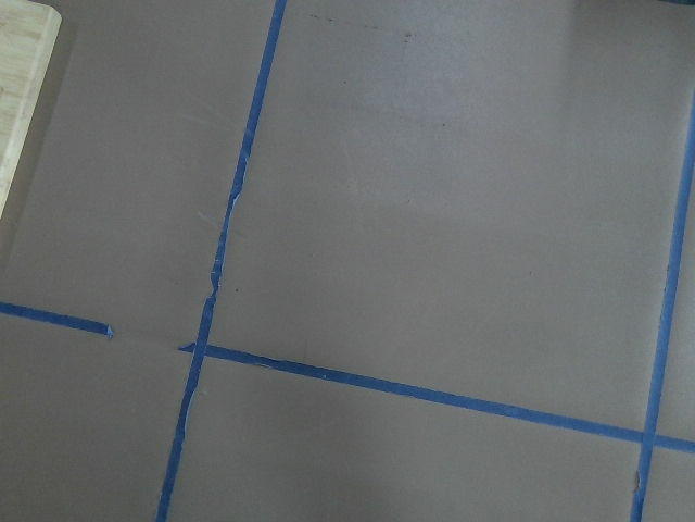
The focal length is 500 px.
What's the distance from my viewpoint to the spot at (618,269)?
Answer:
About 45.2 centimetres.
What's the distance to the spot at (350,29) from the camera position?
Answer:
About 47.7 centimetres.
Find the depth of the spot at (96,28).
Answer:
About 47.9 centimetres.
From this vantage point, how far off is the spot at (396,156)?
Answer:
About 46.4 centimetres.
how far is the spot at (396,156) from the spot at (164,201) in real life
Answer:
About 21.8 centimetres.
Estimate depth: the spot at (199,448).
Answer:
About 44.0 centimetres.
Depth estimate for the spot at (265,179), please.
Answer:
About 46.3 centimetres.
